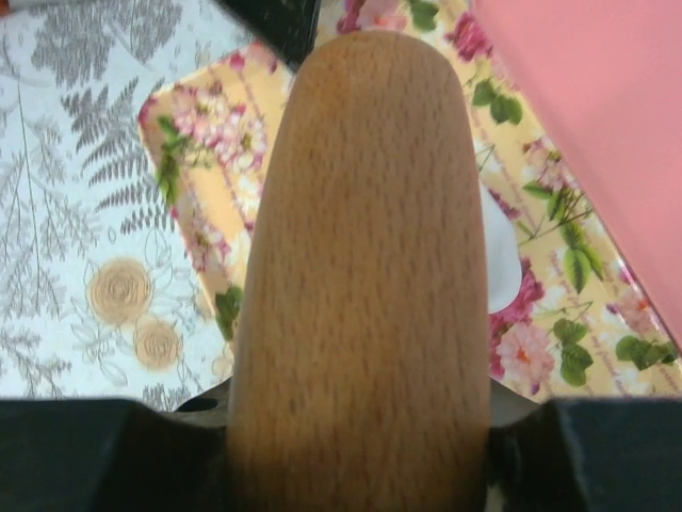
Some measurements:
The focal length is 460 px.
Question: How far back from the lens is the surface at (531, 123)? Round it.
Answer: 27 cm

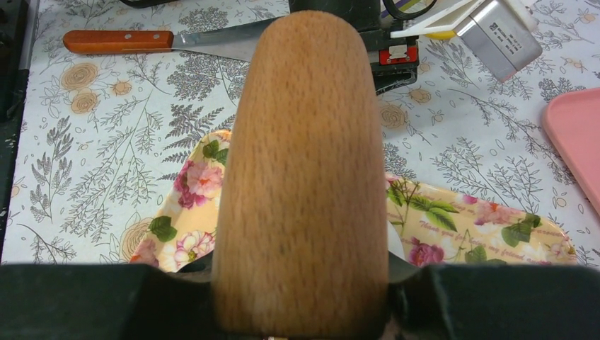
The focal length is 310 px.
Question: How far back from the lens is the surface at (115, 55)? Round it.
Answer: 34 cm

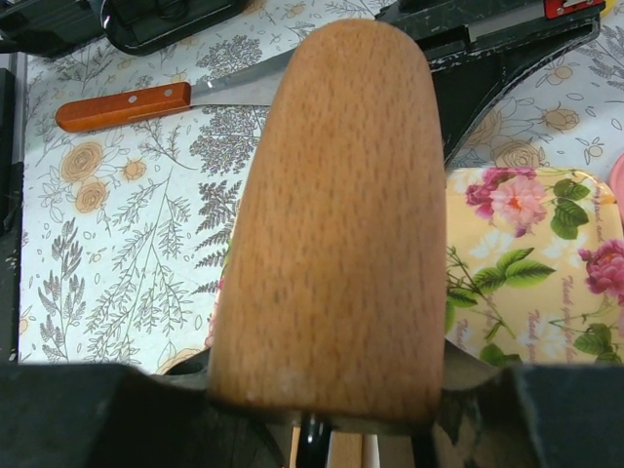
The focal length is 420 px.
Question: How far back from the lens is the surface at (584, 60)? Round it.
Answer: 27 cm

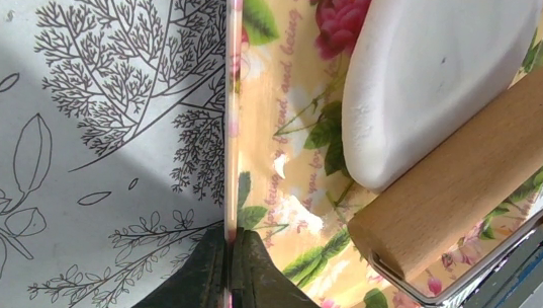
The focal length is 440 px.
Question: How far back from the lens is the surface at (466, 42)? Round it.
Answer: 16 cm

